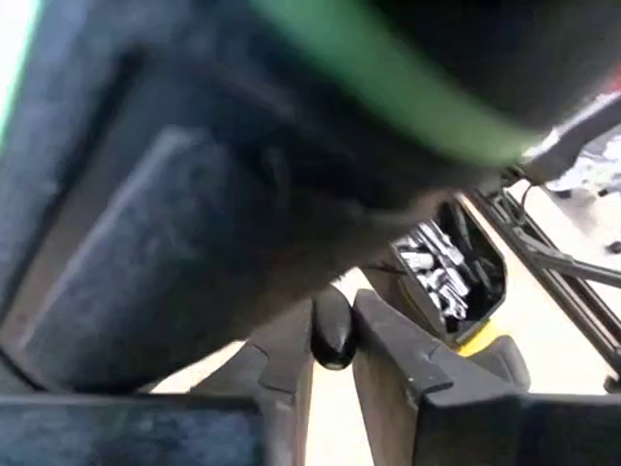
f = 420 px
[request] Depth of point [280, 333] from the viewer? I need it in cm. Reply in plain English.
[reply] Relative to the camera, point [280, 333] sits at a depth of 7.8 cm.
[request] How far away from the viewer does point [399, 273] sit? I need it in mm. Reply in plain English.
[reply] The range from the camera to point [399, 273] is 341 mm.
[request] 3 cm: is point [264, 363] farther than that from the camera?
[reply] Yes.
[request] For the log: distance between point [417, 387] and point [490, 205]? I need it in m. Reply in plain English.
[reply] Point [417, 387] and point [490, 205] are 0.683 m apart.
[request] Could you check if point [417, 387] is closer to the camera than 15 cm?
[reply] Yes.
